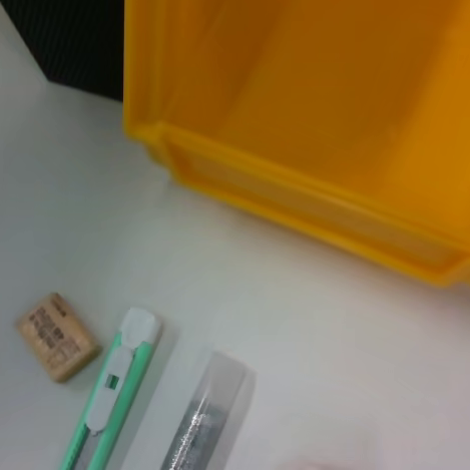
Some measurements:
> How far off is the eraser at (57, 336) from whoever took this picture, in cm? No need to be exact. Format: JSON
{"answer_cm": 25}
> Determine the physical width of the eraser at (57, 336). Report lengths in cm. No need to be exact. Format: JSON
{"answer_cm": 2}
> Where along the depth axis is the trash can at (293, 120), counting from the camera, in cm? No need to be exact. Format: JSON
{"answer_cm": 27}
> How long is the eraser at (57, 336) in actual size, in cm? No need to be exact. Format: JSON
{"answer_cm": 3}
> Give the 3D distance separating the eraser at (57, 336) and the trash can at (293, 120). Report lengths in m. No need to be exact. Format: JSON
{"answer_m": 0.14}
